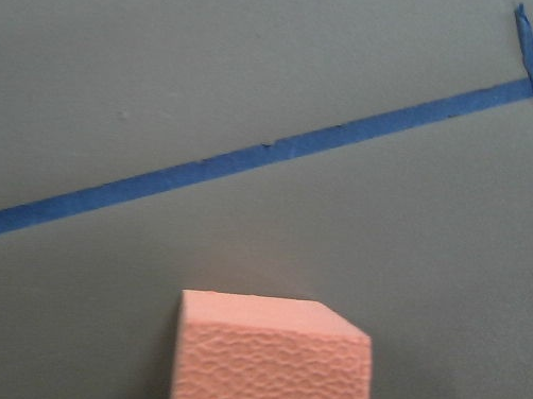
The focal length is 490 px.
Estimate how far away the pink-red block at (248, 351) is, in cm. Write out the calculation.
Real size: about 6.2 cm
Endpoints: (176, 346), (371, 361)
Size in pixels = sqrt((371 - 176)^2 + (361 - 346)^2) = 196 px
Depth = focal length * real size / size in pixels = 490 * 6.2 / 196 = 15.5 cm
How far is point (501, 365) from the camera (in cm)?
21.8
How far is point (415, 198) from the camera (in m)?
0.23
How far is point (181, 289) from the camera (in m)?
0.21
